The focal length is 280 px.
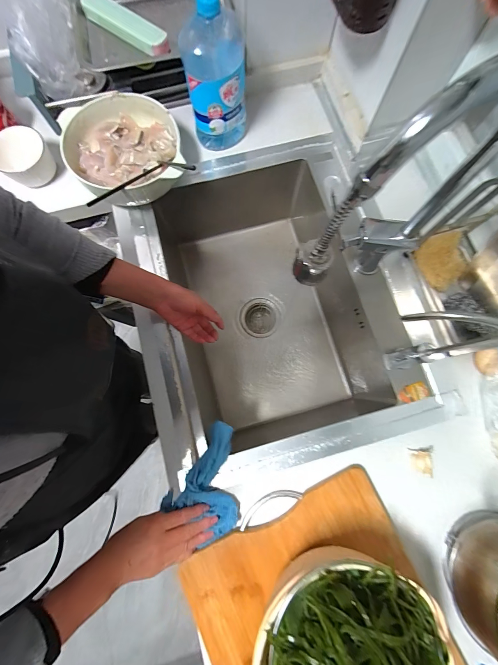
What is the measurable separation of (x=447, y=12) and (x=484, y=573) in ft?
2.696

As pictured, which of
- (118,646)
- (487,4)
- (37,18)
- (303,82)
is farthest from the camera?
(118,646)

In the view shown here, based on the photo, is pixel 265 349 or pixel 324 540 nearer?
pixel 324 540

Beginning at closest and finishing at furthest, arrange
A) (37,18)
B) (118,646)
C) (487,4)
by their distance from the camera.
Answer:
1. (487,4)
2. (37,18)
3. (118,646)

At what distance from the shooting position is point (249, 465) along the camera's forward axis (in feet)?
1.589

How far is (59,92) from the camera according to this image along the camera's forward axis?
0.550 m

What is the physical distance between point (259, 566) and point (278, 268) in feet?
2.106

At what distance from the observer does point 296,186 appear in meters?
0.679

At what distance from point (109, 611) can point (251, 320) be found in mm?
1359

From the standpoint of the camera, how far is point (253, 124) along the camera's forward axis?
0.625 metres

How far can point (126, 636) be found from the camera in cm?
111.9

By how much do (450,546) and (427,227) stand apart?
526mm

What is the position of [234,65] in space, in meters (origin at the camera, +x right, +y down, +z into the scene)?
(-0.024, -0.454, 0.468)

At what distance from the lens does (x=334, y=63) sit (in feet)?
1.900

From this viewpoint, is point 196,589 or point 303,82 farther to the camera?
point 303,82

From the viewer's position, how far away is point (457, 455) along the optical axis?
0.487 metres

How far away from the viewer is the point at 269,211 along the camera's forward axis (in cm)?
75.8

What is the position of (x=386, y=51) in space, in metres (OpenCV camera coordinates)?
(0.244, -0.498, 0.486)

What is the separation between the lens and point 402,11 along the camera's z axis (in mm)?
425

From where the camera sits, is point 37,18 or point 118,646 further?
point 118,646

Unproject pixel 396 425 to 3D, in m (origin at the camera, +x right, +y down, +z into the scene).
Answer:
(0.265, 0.166, 0.497)

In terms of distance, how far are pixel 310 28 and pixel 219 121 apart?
244 millimetres

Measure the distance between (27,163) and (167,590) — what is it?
151.6 centimetres
